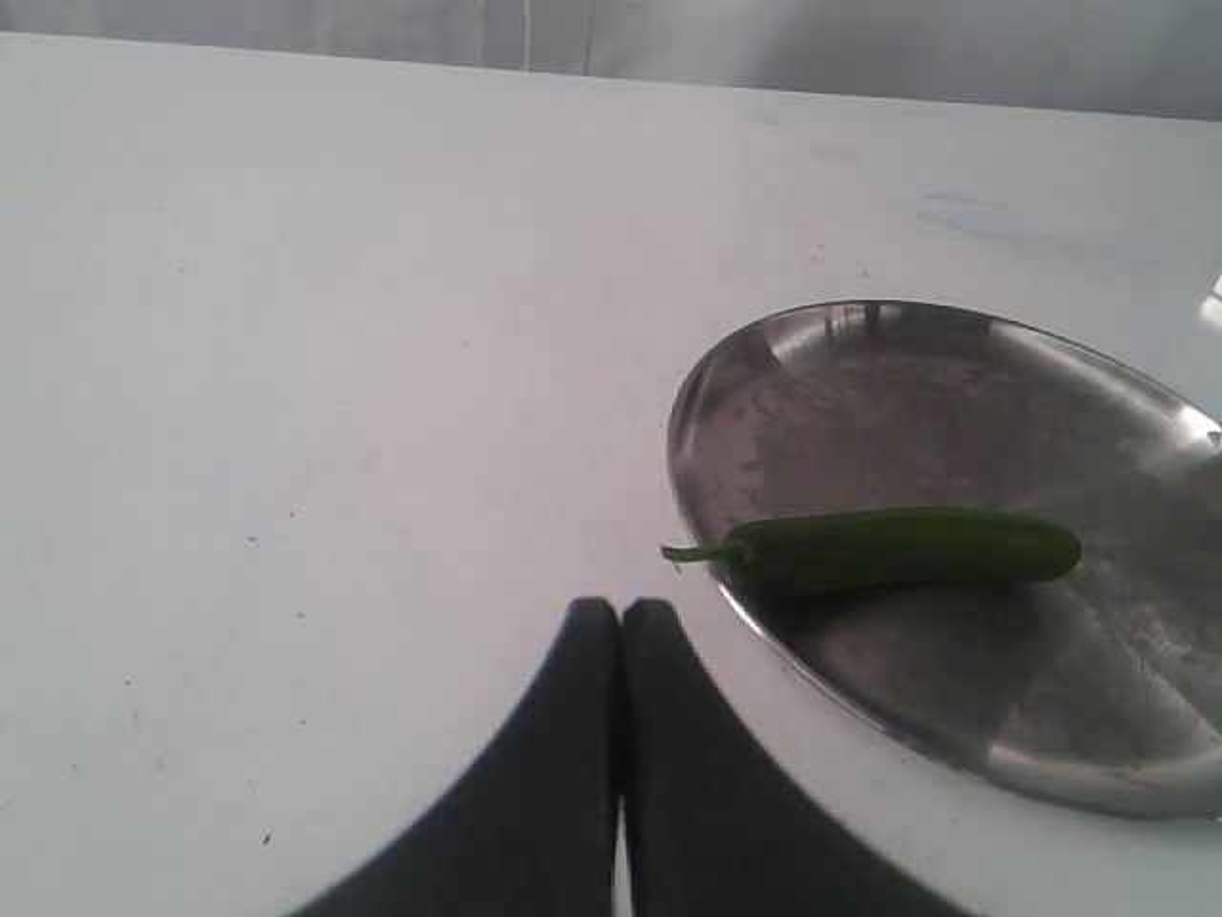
The true width of the vegetable is 24 mm.
Measured along its longest side, the vegetable is about 125 mm.
Of the vegetable and the plate, the shallower in depth is the vegetable.
